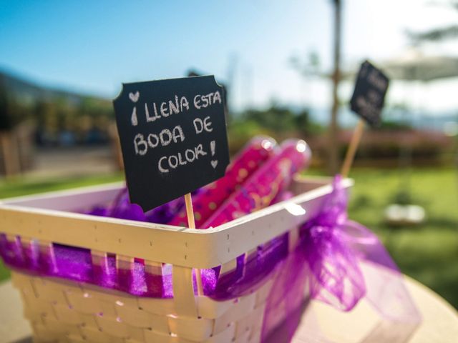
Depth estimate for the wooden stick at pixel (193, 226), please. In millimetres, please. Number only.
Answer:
388
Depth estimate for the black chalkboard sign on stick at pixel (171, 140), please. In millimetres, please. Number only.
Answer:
381
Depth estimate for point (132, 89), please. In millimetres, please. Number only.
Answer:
358
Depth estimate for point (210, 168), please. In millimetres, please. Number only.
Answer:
404
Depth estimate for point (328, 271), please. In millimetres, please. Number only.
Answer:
472
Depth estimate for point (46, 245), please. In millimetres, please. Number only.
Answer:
447
